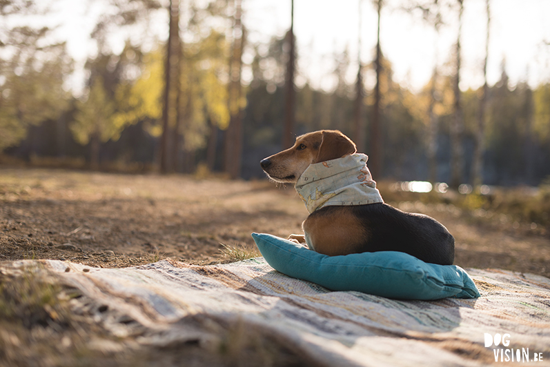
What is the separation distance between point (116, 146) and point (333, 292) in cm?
4981

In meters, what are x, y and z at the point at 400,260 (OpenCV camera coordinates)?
(0.99, 0.61, 2.74)

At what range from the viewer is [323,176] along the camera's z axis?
11.1 feet

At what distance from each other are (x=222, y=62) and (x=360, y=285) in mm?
20797

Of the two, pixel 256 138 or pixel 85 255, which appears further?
pixel 256 138

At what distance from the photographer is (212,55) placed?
68.3 feet

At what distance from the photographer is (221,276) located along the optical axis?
298 centimetres

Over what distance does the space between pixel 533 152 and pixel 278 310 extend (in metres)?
63.9

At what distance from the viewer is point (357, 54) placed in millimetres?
19520

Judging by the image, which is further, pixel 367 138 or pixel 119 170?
pixel 367 138

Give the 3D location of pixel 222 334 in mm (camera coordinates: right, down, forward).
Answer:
(-258, 743, 1705)

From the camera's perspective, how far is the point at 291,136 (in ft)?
54.1

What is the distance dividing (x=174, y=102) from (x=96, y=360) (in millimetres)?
23750

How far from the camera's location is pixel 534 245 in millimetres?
7857

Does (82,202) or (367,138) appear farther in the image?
(367,138)

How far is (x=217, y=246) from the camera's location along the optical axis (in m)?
5.00

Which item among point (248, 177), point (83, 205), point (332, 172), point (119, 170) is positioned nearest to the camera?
point (332, 172)

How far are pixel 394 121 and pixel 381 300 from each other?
52.1 m

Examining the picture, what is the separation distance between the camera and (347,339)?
184 cm

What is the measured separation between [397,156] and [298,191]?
51.8 meters

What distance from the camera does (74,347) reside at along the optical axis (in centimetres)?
153

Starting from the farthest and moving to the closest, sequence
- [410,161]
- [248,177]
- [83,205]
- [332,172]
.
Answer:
[410,161], [248,177], [83,205], [332,172]

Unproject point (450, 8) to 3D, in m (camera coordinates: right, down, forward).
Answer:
(8.63, -8.61, 17.06)
